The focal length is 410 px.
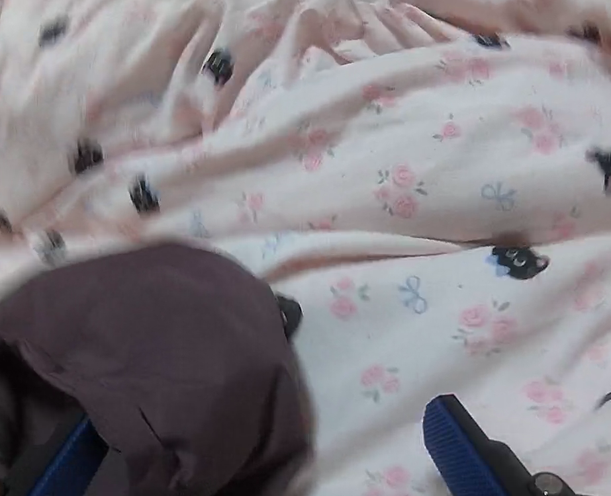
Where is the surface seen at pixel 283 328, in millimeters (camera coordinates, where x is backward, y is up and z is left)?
(-189, -38, 10)

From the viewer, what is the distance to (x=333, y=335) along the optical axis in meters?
0.19

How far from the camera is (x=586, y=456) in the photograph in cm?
12.5

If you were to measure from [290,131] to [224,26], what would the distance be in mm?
137

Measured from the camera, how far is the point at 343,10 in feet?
0.94

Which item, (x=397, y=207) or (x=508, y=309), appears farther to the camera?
(x=397, y=207)

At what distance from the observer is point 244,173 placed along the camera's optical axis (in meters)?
0.24

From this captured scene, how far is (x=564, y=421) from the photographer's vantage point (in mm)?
142

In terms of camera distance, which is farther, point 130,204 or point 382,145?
point 130,204

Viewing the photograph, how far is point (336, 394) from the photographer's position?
0.17m

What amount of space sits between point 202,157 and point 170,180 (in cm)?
2.9

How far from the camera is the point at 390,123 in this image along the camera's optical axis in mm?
209

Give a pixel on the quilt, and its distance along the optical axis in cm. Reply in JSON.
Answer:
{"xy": [410, 172], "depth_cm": 19.9}

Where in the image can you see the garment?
(158, 370)

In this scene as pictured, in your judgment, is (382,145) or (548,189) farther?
(382,145)

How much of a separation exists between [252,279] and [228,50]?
20.1 centimetres

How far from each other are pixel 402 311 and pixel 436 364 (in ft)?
0.10

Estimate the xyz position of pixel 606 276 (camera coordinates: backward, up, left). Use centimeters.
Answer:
(-16.8, -1.0, -15.6)

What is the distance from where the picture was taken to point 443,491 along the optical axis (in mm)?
135
